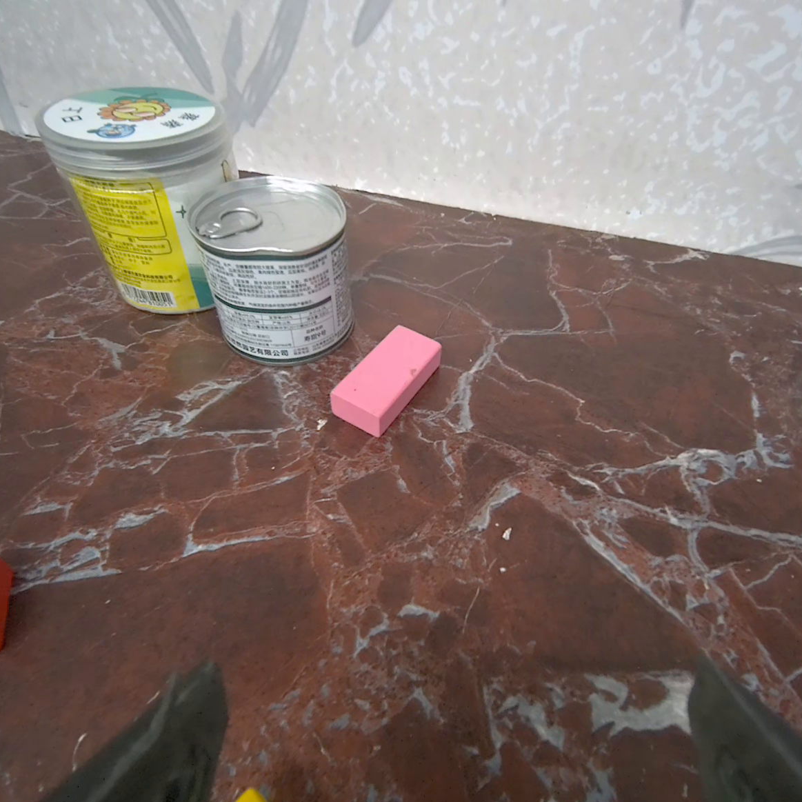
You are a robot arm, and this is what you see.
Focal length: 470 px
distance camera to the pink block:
24.0 centimeters.
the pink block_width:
3.2 centimeters.
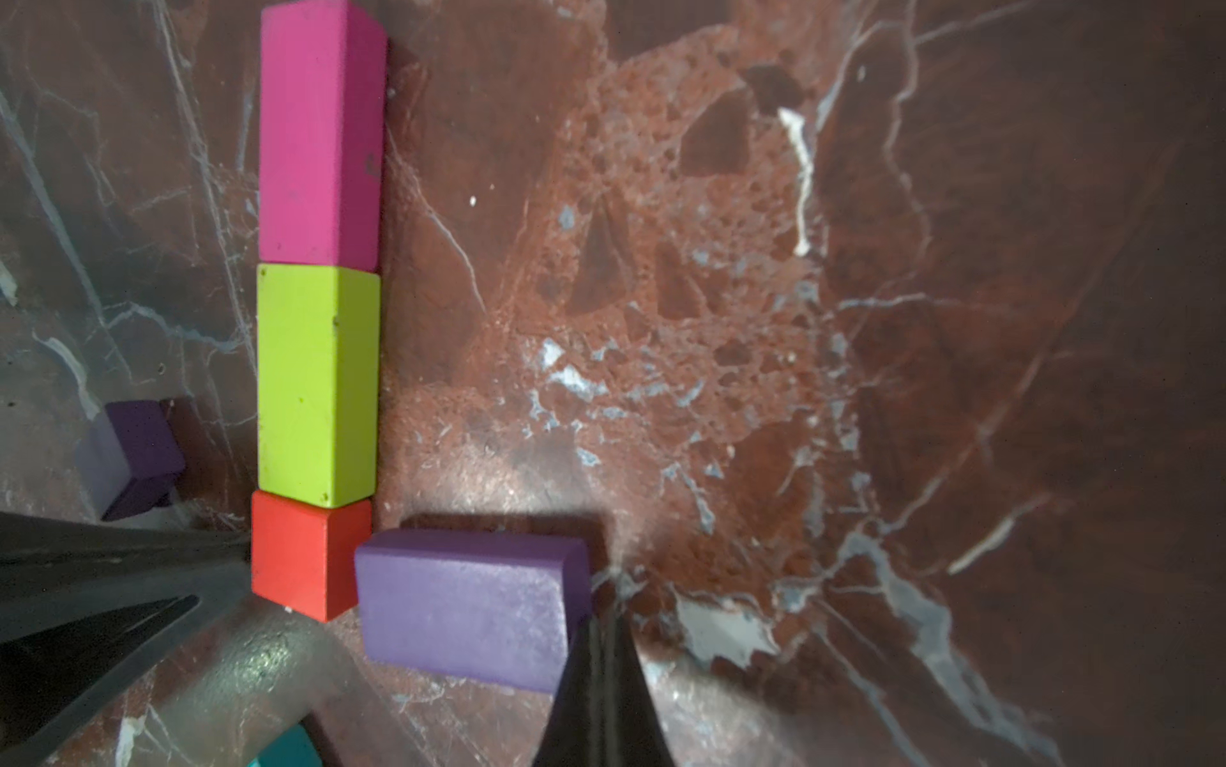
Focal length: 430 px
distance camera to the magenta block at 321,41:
10.5 centimeters.
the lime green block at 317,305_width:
3.3 centimeters.
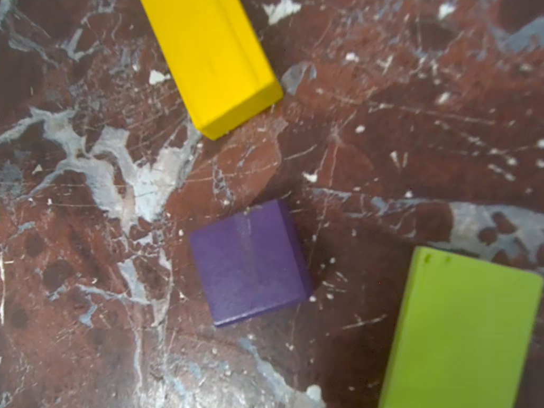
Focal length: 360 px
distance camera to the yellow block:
11.1 centimeters.
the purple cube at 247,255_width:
3.2 centimeters.
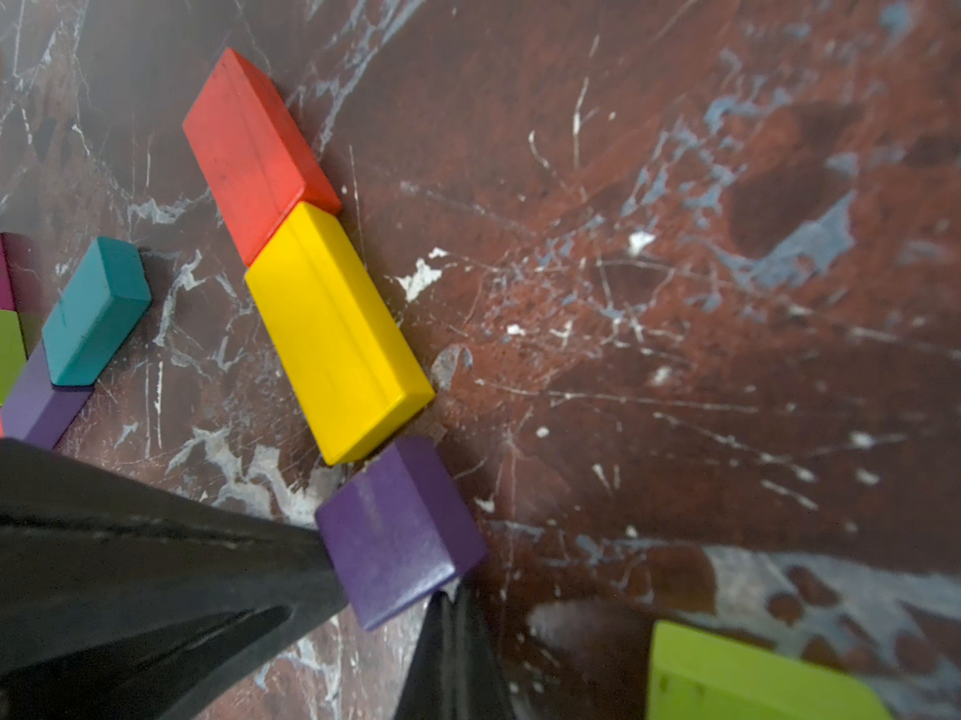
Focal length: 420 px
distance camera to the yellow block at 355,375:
9.8 centimeters.
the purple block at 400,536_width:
3.3 centimeters.
